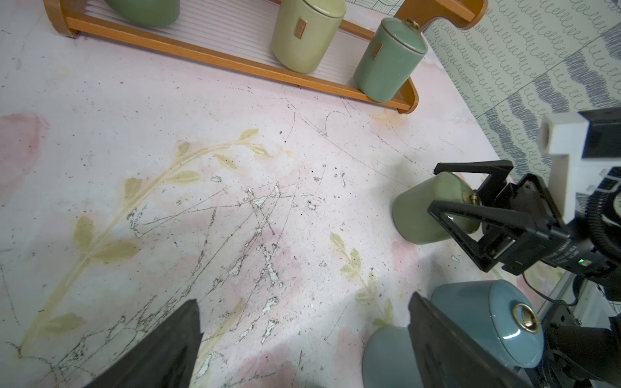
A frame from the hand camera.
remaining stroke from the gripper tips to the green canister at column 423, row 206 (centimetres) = 16.9
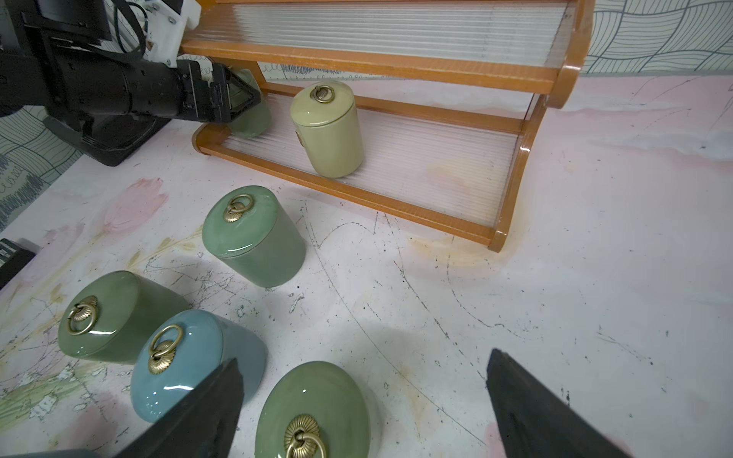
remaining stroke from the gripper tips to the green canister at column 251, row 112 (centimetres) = 37.5
